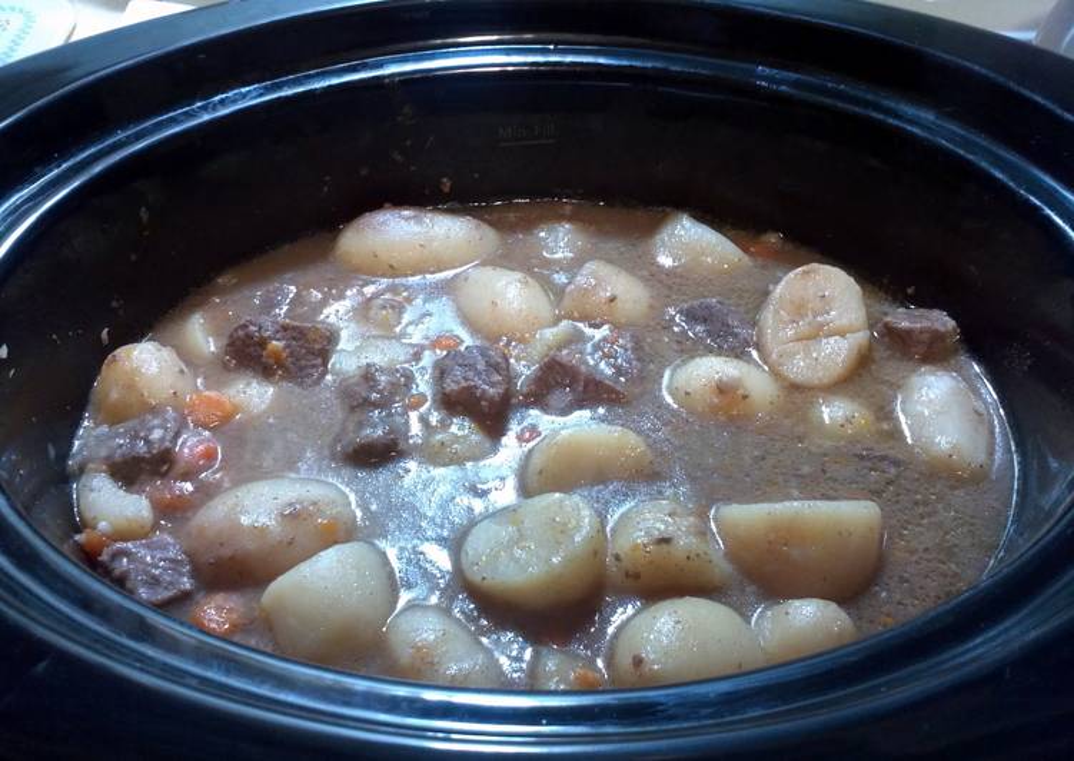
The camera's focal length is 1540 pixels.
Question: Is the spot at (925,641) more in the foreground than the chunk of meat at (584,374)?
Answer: Yes

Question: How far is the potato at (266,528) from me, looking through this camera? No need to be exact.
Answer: 46 centimeters

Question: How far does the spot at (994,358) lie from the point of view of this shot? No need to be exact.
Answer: 53 centimeters

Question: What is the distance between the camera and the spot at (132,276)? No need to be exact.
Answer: 54 centimeters

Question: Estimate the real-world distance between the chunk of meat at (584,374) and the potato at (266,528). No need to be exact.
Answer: 12 centimeters

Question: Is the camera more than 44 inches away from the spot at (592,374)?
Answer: No

